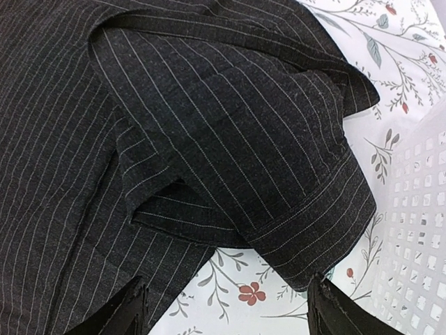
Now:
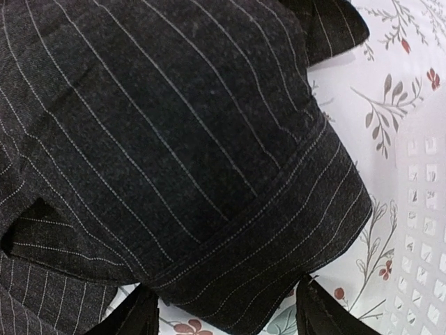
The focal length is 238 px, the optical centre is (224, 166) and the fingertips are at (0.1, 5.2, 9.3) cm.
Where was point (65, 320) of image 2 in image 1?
[159, 280]
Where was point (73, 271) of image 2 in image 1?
[186, 234]
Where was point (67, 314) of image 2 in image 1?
[161, 275]
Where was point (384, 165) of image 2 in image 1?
[382, 189]
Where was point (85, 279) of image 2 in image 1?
[194, 240]
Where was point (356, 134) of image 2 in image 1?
[365, 167]
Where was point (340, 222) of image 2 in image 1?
[359, 211]
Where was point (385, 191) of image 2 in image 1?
[382, 205]
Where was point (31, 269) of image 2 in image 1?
[137, 238]
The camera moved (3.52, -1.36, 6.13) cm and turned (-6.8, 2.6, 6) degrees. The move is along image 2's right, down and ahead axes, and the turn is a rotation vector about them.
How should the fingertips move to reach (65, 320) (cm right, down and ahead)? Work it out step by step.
Same point in image 1: (159, 280)
Lens distortion: too large to triangulate
Estimated depth ~ 8.5 cm
Right of the camera ~ -8.2 cm
Down from the camera ~ 7.9 cm
From the fingertips = (right, down, depth) - fingertips = (-8.2, 7.9, 8.5) - (0.1, 5.2, 9.3) = (-8.3, 2.7, -0.8) cm
Between the fingers? no
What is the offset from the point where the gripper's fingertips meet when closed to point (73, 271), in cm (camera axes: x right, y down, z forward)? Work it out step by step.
Same point in image 1: (186, 234)
Lens distortion: too large to triangulate
Estimated depth ~ 7.9 cm
Right of the camera ~ -6.3 cm
Down from the camera ~ 4.4 cm
From the fingertips = (right, down, depth) - fingertips = (-6.3, 4.4, 7.9) - (0.1, 5.2, 9.3) = (-6.4, -0.8, -1.4) cm
Between the fingers? no
